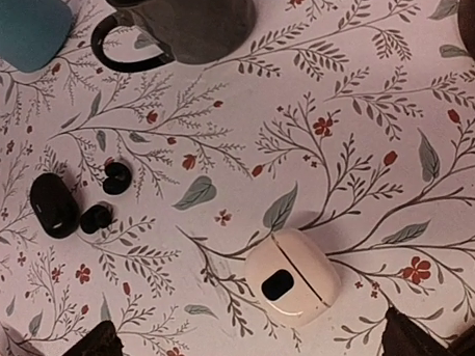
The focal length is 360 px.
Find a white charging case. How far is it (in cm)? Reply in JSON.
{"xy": [293, 279], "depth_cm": 17.8}
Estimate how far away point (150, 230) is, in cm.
24.6
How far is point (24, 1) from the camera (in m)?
0.296
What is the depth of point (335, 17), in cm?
24.5
